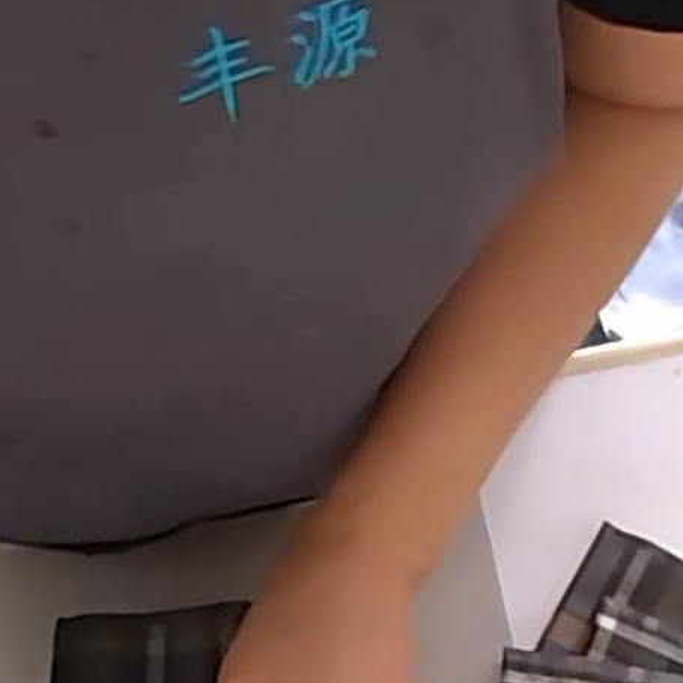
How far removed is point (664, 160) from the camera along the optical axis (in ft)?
1.224

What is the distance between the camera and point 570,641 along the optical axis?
44.3 cm

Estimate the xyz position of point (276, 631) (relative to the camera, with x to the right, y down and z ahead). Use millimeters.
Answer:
(-23, 101, 364)

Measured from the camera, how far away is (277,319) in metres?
0.301

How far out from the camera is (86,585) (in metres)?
0.543

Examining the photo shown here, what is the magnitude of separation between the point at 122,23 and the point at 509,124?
0.089 meters

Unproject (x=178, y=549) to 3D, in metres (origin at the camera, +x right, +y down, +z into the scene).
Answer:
(-0.084, 0.108, 0.544)

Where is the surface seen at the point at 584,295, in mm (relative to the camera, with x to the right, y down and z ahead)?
(87, -16, 383)

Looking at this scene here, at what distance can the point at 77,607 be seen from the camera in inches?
21.31

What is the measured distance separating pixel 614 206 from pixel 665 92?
0.131ft

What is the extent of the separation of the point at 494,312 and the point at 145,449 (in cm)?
13.0

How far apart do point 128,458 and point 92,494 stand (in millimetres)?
36

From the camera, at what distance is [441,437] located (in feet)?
1.234

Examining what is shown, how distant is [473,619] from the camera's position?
460mm

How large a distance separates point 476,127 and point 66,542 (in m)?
0.280

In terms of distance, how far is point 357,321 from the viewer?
12.46 inches

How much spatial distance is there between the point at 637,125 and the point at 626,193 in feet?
0.074

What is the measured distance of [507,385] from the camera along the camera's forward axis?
1.245 ft
